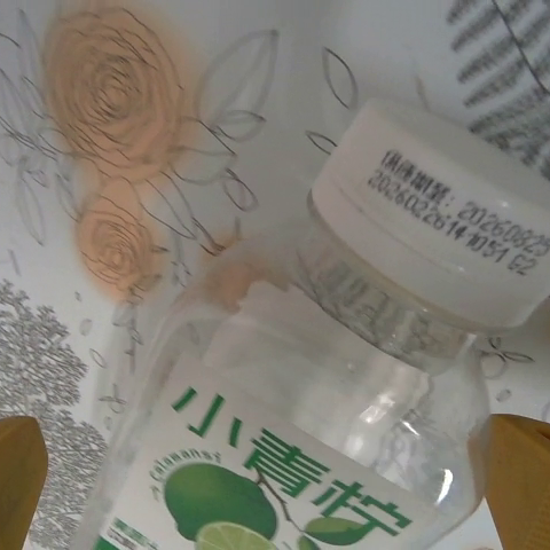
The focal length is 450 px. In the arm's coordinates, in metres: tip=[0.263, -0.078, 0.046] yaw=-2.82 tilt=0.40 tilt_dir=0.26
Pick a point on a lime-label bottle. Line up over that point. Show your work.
Lime-label bottle: pixel (350, 378)
Spot straight below the gripper: (261, 438)
Gap right in the picture ≈ 0.016 m
Gap up in the picture ≈ 0.019 m
Picture right, in the arm's axes = (cos(yaw), sin(yaw)) = (cos(-2.82), sin(-2.82)) = (-0.949, -0.316)
Picture up, in the arm's axes = (-sin(yaw), cos(yaw)) = (0.316, -0.949)
Move = gap right · picture right + gap up · picture up = 0.016 · (-0.949, -0.316) + 0.019 · (0.316, -0.949) = (-0.009, -0.023) m
New position = tip + move = (0.263, -0.078) + (-0.009, -0.023) = (0.254, -0.101) m
Length of the move = √((-0.009)² + (-0.023)²) = 0.025 m
Lined up before moving (within 0.02 m)? 0.025 ≥ 0.02, so no
